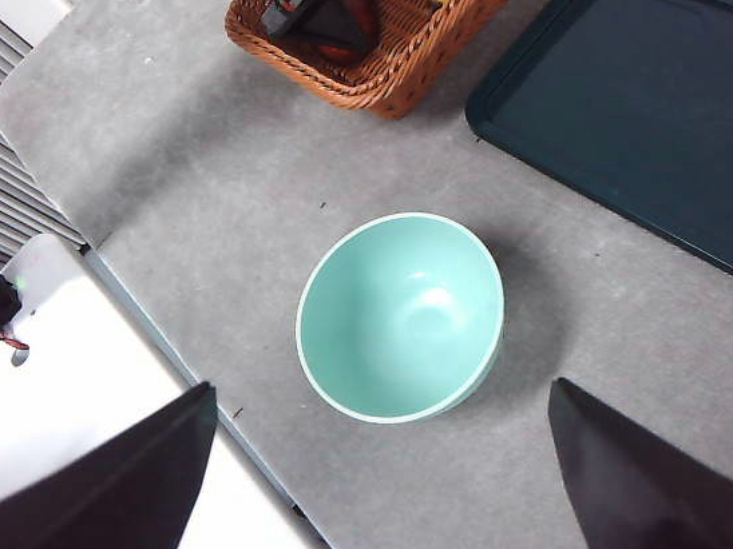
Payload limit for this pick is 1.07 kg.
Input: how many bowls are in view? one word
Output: One
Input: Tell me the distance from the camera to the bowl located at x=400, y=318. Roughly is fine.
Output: approx. 37 cm
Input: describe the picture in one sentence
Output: An empty mint green bowl sits on a grey surface between two dark gripper fingers, with a brown woven basket and a dark tray near the top.
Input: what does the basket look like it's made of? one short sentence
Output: It looks like woven wicker or a wicker-style plastic.
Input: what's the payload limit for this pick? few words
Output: 1.07 kg
